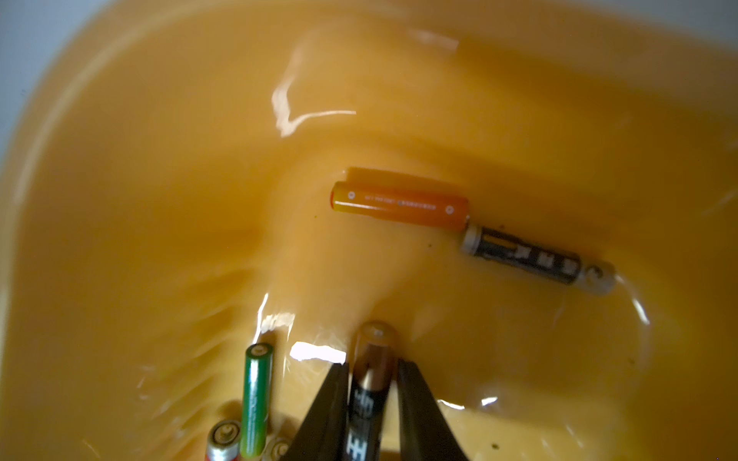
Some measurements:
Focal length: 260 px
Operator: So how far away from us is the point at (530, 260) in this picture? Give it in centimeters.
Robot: 8 centimeters from the camera.
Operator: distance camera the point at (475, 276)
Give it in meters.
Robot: That's 0.09 meters.
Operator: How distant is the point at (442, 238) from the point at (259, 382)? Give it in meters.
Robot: The distance is about 0.09 meters.
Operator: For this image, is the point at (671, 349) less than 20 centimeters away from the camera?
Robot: yes
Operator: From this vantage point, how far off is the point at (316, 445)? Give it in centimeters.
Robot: It's 6 centimeters away.
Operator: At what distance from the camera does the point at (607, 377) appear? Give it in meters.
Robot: Depth: 0.08 meters.
